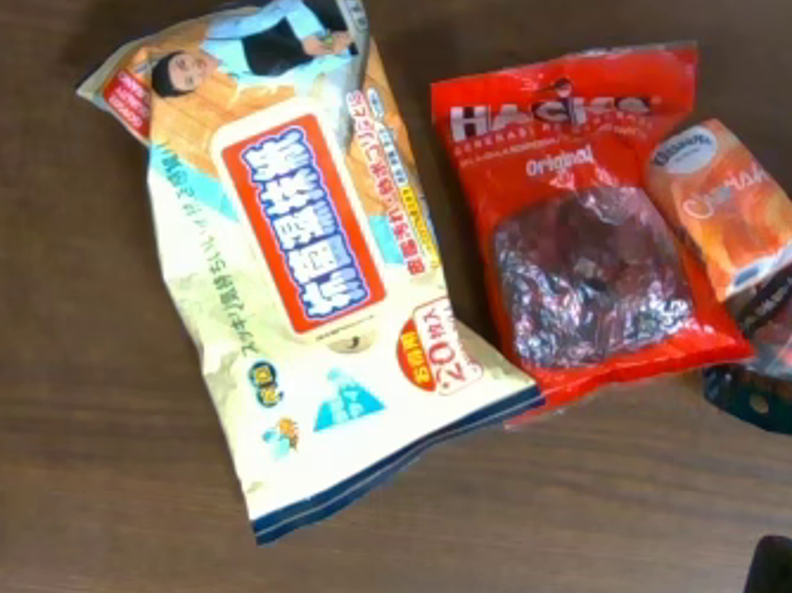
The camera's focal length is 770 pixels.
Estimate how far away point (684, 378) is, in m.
0.37
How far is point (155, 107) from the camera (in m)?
0.31
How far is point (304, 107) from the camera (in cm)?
31.5
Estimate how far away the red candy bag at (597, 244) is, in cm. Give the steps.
Actual size ≈ 14.2 cm
Edges: (560, 60), (626, 381)
Apparent size = √((626 - 560)² + (381 - 60)²) = 328 px
Depth = focal length · actual size / apparent size = 770 · 14.2 / 328 = 33.3 cm
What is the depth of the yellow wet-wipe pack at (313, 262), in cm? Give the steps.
Actual size ≈ 20.4 cm
Edges: (210, 15), (399, 468)
Apparent size = √((399 - 210)² + (468 - 15)²) = 491 px
Depth = focal length · actual size / apparent size = 770 · 20.4 / 491 = 32.0 cm
